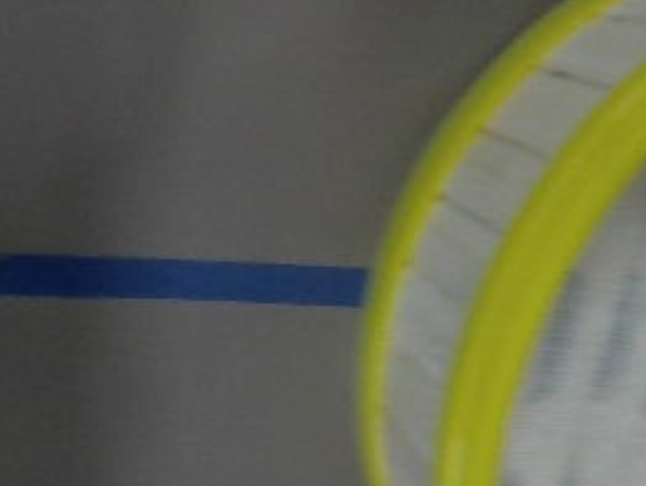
[request] Please verify whether the lens is less than 11 cm from the spot at (173,25). Reply YES or NO.
[reply] NO
[request] Say which is nearer to the lens: the spot at (573,349) or the spot at (477,358). Tell me briefly.
[reply] Looks like the spot at (477,358).
[request] How far apart, point to point, are the spot at (173,25) and the spot at (477,358) (centimetres)? Tell me briefly.
[reply] The distance is about 10 cm.
[request] Tell me the distance from the viewpoint to the spot at (430,94). Measure in centimetres. Tell me briefly.
[reply] 27 cm or so.
[request] Compute the norm of the vector from the spot at (637,294) to the spot at (573,349). Measure in centimetres. Tell me briefly.
[reply] About 2 cm.
[request] I'm checking: the spot at (196,428) further than 10 cm from the camera? Reply YES or NO.
[reply] YES
